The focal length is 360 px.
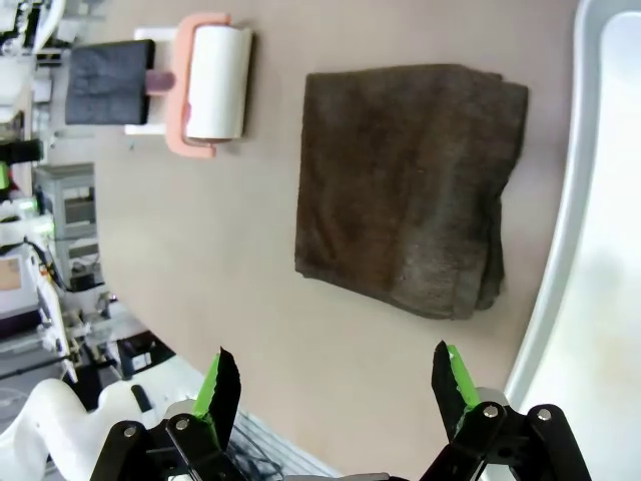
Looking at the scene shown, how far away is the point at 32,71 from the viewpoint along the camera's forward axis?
3212 millimetres

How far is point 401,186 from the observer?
23.9 cm

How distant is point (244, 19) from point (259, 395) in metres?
0.410

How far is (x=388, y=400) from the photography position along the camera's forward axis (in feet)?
0.948

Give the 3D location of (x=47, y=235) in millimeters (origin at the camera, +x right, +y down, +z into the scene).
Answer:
(-1404, -59, 1516)

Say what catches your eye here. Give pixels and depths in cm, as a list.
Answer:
- cloth [411,185]: 23.3 cm

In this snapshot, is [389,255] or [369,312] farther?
[369,312]

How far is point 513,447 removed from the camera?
0.080 metres

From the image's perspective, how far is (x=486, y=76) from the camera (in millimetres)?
187

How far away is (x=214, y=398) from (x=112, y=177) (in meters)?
0.588

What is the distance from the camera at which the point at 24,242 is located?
4.708 ft

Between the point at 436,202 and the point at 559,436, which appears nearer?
the point at 559,436

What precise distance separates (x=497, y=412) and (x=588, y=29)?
19.4cm

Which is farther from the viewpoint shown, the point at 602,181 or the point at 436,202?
the point at 436,202

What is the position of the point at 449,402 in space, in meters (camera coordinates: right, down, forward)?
(0.042, 0.051, 0.108)

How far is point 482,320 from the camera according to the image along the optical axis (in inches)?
8.97

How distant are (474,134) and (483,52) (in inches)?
2.26

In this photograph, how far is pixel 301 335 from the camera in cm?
33.8
